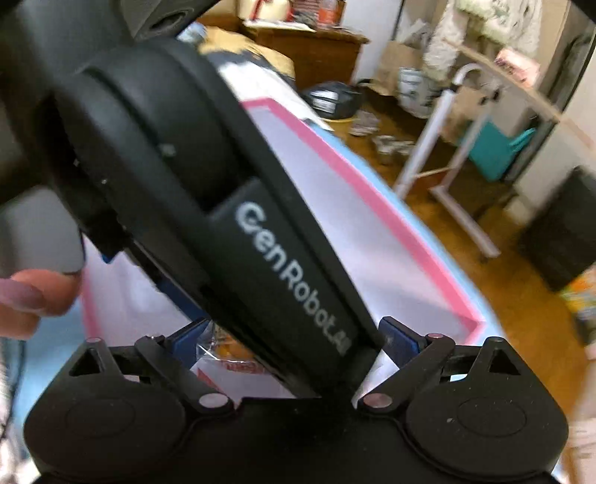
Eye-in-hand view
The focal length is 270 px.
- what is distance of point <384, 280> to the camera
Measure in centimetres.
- 22.6 cm.
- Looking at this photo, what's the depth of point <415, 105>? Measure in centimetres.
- 113.9 cm.
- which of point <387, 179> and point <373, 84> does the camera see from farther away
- Point <373, 84>.
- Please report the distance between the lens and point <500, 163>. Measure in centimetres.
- 92.5 cm.
